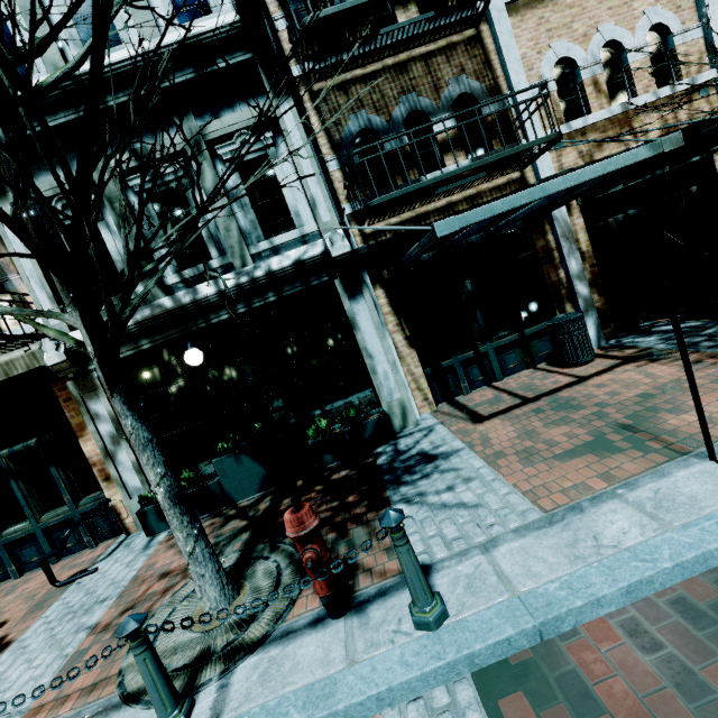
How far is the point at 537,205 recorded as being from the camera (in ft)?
17.0

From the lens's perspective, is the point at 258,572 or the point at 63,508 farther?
the point at 63,508

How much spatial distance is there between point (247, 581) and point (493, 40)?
9464 millimetres

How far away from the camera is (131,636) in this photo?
2.52m

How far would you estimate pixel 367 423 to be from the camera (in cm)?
620

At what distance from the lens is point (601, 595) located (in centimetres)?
234

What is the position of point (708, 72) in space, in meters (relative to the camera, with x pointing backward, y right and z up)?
(-6.91, 6.72, 5.51)

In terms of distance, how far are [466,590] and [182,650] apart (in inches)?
103

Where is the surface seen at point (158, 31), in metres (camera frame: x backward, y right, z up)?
(-5.91, -3.30, 5.39)

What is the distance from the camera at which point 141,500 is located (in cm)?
612

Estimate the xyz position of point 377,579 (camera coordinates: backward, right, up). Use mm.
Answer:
(-3254, 168, -1998)

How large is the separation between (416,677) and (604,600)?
1.31 m

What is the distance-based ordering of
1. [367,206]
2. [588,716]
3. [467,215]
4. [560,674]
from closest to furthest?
[588,716]
[560,674]
[467,215]
[367,206]

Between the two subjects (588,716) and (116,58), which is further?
(116,58)

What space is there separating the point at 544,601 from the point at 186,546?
123 inches

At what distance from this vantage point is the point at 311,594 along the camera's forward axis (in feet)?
11.1

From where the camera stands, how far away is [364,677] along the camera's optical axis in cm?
239

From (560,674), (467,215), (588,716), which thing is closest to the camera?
(588,716)

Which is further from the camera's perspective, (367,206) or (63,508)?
(63,508)

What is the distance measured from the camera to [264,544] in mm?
4512

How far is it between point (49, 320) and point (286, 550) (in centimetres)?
570

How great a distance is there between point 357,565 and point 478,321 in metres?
5.20

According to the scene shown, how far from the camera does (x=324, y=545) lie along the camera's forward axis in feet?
9.70
